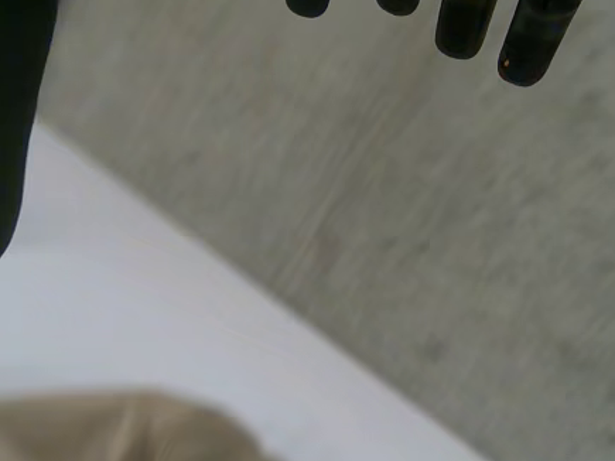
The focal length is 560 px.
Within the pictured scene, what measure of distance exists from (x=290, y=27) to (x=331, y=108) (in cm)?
12.4

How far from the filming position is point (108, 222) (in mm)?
740

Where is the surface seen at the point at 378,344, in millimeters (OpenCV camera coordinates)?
(87, 141, 701)

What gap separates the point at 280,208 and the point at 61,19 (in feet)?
1.664

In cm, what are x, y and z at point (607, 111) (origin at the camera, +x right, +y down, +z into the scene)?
(31.4, -12.6, 58.6)

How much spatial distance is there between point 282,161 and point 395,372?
304mm

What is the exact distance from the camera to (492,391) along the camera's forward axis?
650 mm

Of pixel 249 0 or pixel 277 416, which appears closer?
pixel 277 416

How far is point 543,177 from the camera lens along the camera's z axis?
2.019 feet

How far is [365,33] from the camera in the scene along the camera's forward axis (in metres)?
0.685

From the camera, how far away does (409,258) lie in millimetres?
680

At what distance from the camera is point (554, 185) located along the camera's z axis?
0.611m

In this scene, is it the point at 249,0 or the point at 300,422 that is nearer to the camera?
the point at 300,422

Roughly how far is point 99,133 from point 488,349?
0.647 metres

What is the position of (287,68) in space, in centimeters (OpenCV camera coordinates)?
(-2.6, -21.4, 72.9)

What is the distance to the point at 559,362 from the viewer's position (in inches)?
24.46

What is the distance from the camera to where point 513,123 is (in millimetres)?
624

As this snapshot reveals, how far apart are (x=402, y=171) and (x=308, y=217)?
135 mm

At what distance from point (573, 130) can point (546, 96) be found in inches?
1.84

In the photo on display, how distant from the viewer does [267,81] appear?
74.2 centimetres
